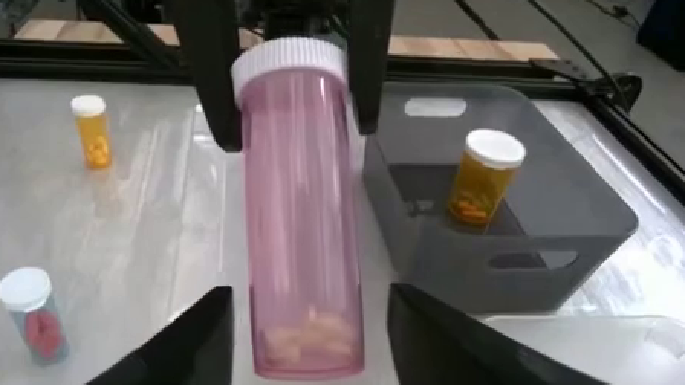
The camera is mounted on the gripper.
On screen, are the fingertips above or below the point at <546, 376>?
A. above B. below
A
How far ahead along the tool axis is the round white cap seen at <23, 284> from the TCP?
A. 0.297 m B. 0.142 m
B
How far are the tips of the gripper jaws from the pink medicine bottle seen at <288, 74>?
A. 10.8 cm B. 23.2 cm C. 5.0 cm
C
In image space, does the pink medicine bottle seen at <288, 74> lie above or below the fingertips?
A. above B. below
A
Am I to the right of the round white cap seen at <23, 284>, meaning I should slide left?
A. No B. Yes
B
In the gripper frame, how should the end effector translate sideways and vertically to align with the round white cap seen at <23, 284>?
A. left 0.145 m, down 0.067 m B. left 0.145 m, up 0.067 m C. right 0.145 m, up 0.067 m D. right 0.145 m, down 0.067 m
A
